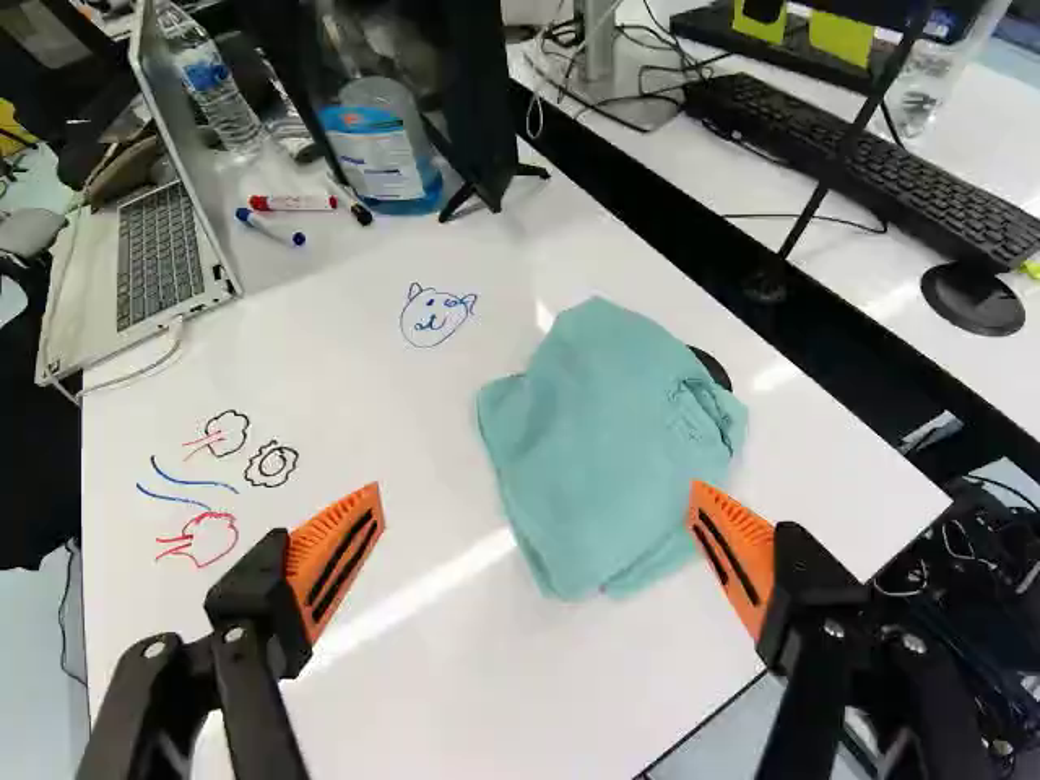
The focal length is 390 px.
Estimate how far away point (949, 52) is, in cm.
40.8
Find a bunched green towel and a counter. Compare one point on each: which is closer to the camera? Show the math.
Bunched green towel: at (608, 447), depth ≈ 28.3 cm
Counter: at (437, 683), depth ≈ 25.0 cm
Compare the depths: 25.0 < 28.3
Closer: counter
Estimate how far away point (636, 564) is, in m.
0.27
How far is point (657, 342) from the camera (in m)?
0.32
